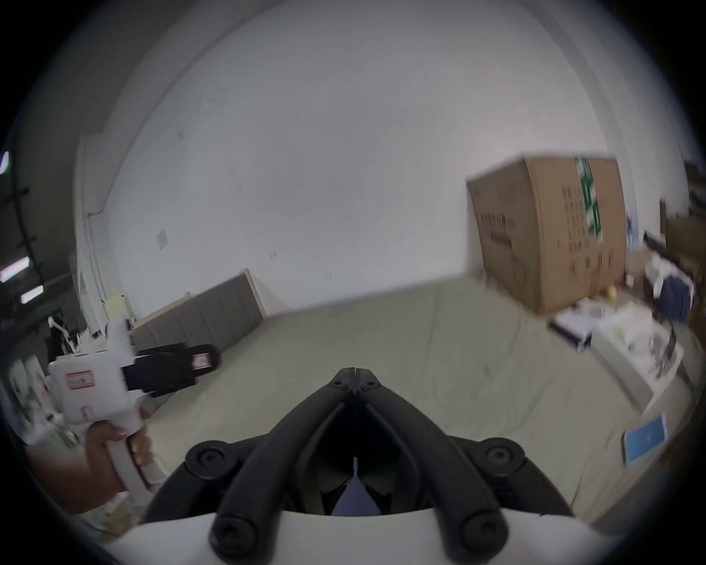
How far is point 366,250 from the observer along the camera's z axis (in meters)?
1.186

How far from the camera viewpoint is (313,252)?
126.1cm

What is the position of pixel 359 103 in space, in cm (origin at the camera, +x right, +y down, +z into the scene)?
(3.9, -101.4, 89.9)

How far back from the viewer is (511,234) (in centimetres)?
62.4

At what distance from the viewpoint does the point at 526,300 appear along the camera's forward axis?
590 mm

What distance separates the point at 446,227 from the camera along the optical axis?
104.7 centimetres

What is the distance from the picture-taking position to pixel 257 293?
1.446 metres

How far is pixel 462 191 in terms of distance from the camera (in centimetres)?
96.4

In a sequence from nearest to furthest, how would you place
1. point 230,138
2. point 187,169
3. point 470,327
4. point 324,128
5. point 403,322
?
point 470,327
point 403,322
point 324,128
point 230,138
point 187,169

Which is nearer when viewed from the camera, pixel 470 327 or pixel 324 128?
pixel 470 327

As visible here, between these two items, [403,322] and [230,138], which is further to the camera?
[230,138]

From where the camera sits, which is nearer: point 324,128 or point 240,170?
point 324,128

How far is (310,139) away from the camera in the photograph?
1.030 meters

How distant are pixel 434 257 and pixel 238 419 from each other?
116.2 cm

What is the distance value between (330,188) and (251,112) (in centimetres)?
85.9

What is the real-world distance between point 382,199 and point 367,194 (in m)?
0.083

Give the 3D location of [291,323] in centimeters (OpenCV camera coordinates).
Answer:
(-35.5, 23.4, 117.6)

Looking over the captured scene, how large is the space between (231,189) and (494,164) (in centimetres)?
168.5

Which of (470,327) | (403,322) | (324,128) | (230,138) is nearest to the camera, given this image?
(470,327)

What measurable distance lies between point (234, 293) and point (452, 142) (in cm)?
157.7

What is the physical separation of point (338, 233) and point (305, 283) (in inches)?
15.71

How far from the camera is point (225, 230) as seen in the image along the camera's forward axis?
134.8 centimetres

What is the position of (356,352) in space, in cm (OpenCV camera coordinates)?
(1.2, 24.1, 70.4)
